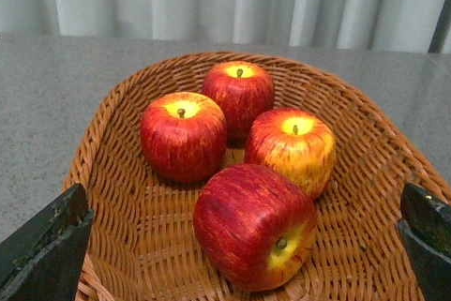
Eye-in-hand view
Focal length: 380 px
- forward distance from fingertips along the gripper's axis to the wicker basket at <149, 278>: 2.8 inches
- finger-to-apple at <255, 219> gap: 4.0 inches
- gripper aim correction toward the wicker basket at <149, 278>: Left by 1.7 inches and down by 5.4 inches
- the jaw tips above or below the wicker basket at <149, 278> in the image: Above
